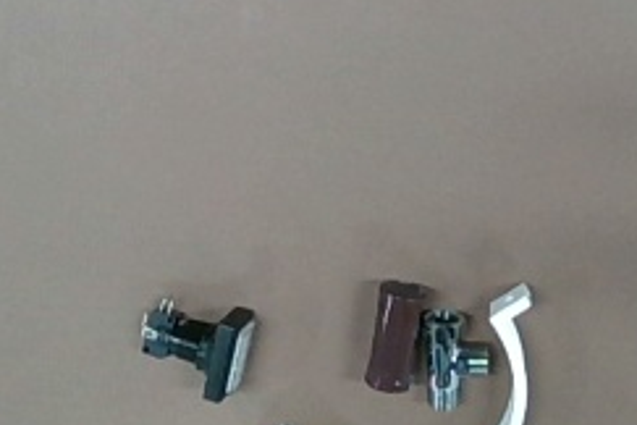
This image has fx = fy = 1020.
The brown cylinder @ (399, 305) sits 594 mm from the camera.
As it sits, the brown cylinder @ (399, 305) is 26 mm tall.
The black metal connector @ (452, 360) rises 18 mm from the table.
